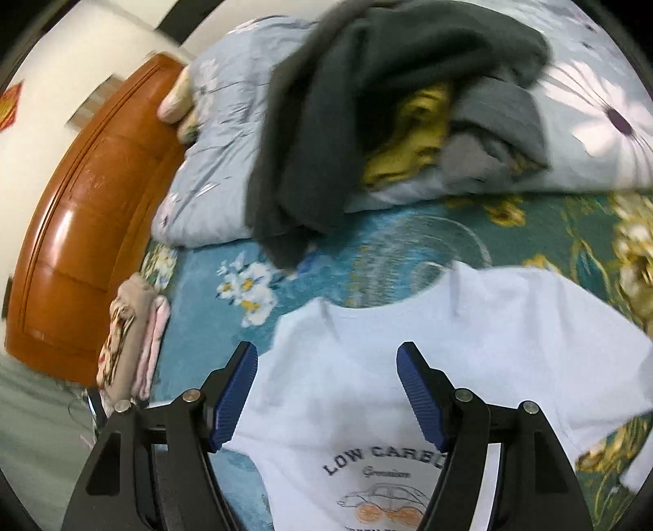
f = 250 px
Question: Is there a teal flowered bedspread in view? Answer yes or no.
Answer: Yes

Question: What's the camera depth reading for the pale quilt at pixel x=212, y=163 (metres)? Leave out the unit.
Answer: 0.500

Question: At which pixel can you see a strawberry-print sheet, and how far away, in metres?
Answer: Strawberry-print sheet not found

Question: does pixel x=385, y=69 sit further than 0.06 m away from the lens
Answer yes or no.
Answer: Yes

